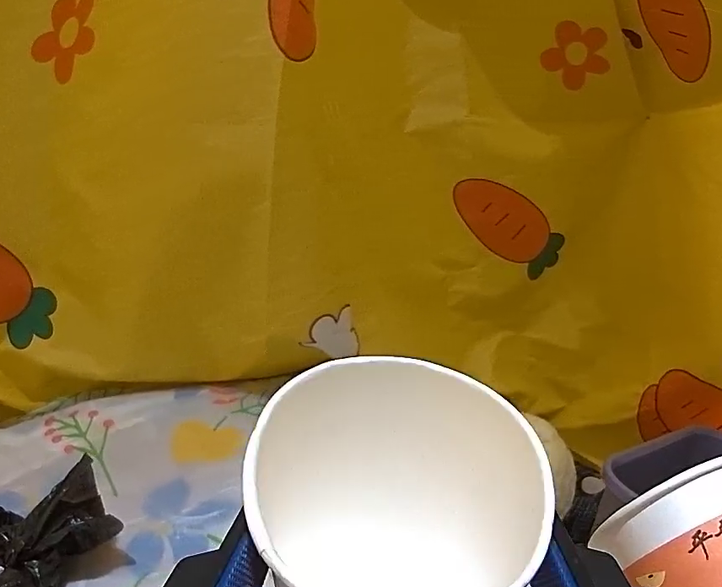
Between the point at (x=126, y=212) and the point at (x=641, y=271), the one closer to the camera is the point at (x=126, y=212).
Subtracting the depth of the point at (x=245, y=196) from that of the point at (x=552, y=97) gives 14.9 cm.
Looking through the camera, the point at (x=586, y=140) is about 56.0 cm away.
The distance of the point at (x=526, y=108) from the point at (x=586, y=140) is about 9.1 cm.
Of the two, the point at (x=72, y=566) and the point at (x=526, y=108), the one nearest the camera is the point at (x=72, y=566).
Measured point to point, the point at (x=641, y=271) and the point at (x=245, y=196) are 48.5 cm apart.
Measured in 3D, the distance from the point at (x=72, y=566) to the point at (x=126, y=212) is 26.8 cm.
